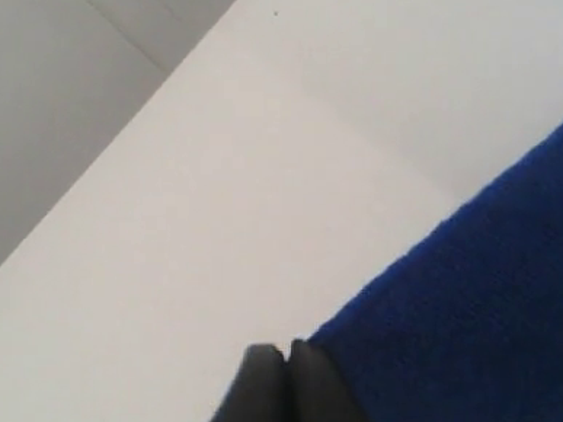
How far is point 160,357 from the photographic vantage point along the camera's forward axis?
0.413m

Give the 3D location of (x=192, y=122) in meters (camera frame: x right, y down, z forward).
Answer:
(-0.060, -0.059, 0.481)

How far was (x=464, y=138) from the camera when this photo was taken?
0.379 m

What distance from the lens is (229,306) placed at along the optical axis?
40.5cm

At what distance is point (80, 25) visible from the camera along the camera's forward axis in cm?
82.2

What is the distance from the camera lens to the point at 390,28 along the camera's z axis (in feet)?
1.428

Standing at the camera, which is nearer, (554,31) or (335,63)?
(554,31)

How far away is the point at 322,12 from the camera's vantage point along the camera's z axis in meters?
0.468

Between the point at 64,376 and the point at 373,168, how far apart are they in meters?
0.227

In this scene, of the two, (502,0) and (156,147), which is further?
(156,147)

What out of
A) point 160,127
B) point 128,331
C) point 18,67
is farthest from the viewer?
point 18,67

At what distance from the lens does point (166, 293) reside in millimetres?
431

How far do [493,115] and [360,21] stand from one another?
11.8 centimetres

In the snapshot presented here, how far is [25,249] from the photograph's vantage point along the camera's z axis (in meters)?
0.508

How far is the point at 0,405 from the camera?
0.456 m

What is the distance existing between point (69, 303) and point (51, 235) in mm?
60

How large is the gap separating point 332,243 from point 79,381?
178 millimetres

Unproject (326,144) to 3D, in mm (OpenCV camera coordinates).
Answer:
(27, -39, 421)

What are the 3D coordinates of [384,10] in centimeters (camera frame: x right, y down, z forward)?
(6.4, -12.4, 44.3)

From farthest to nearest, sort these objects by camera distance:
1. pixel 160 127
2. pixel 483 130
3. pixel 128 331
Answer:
pixel 160 127, pixel 128 331, pixel 483 130

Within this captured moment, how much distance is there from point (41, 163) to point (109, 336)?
498 millimetres

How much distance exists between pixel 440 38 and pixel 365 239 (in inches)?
5.04

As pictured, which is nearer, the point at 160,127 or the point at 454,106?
the point at 454,106
